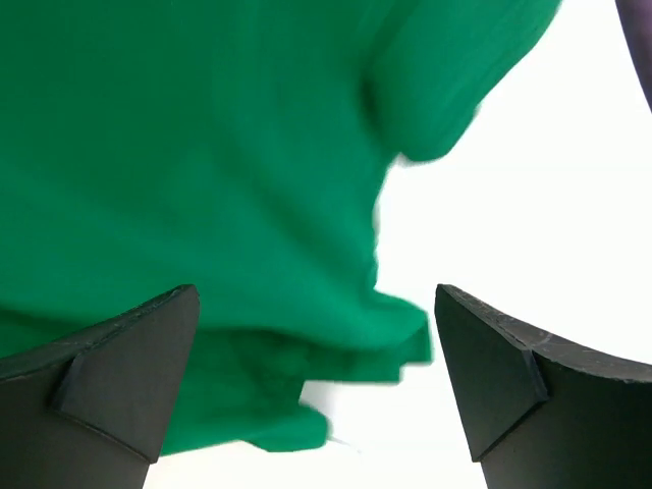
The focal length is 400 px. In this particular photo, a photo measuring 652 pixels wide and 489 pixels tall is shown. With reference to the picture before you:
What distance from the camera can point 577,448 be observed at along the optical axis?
67 millimetres

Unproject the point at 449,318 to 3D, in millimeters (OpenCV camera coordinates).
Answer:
(40, 23, 132)

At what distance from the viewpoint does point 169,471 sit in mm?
473

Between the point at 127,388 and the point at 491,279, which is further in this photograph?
the point at 491,279

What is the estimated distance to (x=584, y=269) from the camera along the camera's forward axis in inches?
17.35

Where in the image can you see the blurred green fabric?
(204, 153)

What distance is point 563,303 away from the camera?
436mm

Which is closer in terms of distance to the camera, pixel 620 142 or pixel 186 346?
pixel 186 346

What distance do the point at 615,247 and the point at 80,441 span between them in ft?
1.699

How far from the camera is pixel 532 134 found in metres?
0.492

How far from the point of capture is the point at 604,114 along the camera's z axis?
18.91 inches

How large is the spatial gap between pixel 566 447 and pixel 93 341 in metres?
0.099

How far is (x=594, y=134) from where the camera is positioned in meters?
0.477

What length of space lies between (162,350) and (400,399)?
0.376 meters

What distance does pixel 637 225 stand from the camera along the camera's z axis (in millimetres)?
441

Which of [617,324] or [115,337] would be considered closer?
[115,337]

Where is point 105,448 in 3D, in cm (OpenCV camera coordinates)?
(-5.1, 4.5, 9.0)

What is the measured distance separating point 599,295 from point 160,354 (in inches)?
18.36
